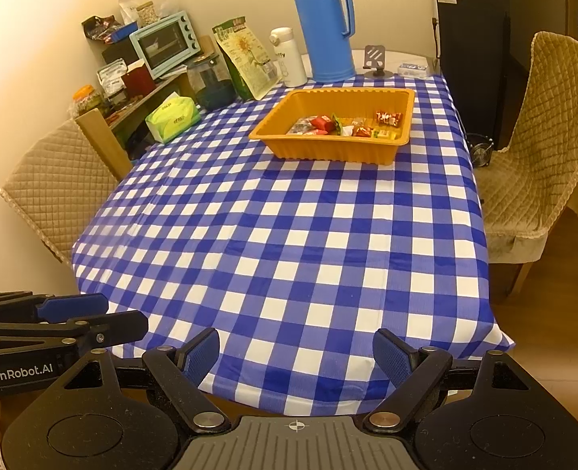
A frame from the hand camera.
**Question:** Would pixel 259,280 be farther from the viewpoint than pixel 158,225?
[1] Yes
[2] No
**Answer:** [2] No

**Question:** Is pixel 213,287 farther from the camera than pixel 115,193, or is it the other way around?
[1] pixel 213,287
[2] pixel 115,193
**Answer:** [2] pixel 115,193

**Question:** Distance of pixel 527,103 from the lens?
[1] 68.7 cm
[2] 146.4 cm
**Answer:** [1] 68.7 cm

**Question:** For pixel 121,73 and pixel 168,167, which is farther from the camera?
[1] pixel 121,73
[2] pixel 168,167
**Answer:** [1] pixel 121,73

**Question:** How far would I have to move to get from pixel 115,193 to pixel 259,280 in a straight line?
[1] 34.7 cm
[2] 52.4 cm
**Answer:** [2] 52.4 cm

